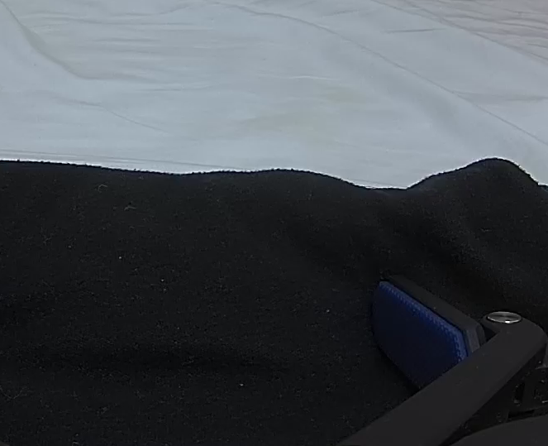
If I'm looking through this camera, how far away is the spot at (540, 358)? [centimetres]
Maybe 9.3 centimetres.
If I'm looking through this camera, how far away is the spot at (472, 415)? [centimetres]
Maybe 7.8 centimetres.
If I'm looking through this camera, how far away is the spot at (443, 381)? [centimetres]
Maybe 8.6 centimetres.
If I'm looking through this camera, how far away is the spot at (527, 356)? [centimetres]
Maybe 9.1 centimetres.
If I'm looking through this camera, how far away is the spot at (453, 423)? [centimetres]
Maybe 7.6 centimetres.
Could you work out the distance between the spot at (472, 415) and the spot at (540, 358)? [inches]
0.9 inches or so.
